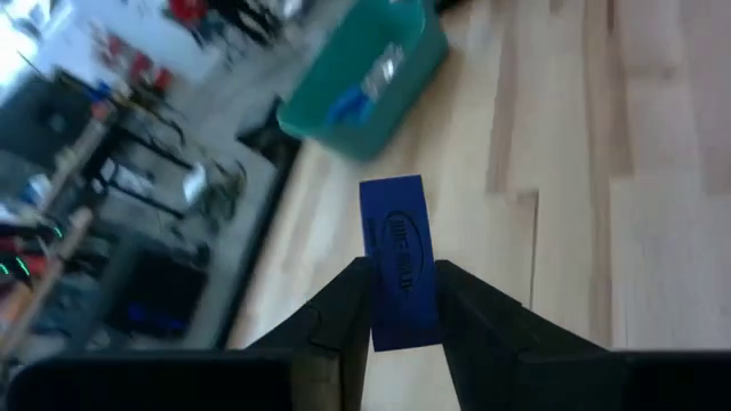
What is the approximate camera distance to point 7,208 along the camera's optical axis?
2.495 metres

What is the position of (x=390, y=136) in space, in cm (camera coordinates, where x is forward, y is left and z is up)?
(41.2, -2.4, 8.1)

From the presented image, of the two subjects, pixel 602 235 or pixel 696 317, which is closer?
pixel 696 317

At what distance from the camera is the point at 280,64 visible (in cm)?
365.3

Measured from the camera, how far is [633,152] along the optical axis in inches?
9.09

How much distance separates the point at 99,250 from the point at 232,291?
2.769m

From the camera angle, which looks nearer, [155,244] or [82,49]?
[155,244]

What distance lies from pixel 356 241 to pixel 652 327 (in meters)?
0.247

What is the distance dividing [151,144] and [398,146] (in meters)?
3.351

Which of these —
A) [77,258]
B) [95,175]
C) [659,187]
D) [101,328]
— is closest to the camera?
[659,187]

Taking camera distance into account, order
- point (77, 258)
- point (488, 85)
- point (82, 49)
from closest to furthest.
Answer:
point (488, 85), point (77, 258), point (82, 49)

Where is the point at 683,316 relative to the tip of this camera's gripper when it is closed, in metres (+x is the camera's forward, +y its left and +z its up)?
(0.070, -0.144, -0.034)

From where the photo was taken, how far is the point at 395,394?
0.267 metres

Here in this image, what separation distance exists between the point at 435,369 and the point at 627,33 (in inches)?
11.12

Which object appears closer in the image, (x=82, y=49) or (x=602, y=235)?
(x=602, y=235)

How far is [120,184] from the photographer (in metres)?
2.953

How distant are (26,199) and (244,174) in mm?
1478

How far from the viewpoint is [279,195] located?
531 millimetres

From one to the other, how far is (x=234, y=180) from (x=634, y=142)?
3.196m

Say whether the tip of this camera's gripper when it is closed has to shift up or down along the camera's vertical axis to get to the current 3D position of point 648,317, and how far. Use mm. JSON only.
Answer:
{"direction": "down", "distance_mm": 37}

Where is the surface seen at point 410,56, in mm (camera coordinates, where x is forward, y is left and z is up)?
(386, -44, 160)

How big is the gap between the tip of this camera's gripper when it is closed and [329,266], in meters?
0.285

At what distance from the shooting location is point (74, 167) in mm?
2680

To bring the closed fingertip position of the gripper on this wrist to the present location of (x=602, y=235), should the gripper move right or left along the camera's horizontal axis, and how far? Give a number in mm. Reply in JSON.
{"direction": "right", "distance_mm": 131}

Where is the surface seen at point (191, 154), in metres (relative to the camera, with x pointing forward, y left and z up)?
(3.420, 1.647, 0.505)

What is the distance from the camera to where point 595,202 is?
232 millimetres

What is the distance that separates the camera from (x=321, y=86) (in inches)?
18.77
